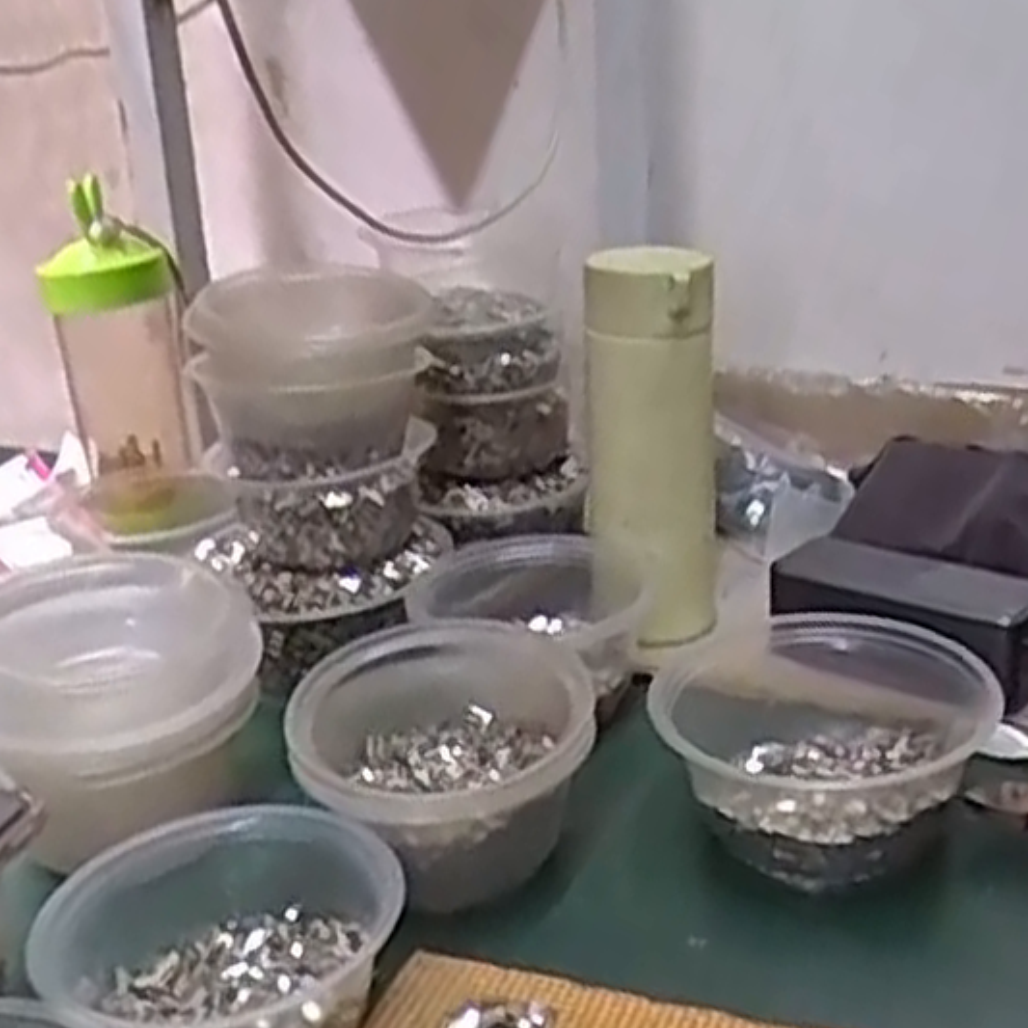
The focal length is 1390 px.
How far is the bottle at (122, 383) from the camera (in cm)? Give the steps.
Opposite edges: (89, 171), (177, 551)
Physical span: about 23.8 cm
Span in pixels = sqrt((177 - 89)^2 + (551 - 171)^2) = 390 px
Depth = focal length * physical span / span in pixels = 1390 * 23.8 / 390 = 84.8 cm
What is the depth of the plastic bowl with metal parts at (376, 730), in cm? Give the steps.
Opposite edges: (283, 736), (597, 736)
Physical span: about 12.6 cm
Span in pixels = 597 - 283 = 314 px
Depth = focal length * physical span / span in pixels = 1390 * 12.6 / 314 = 55.8 cm
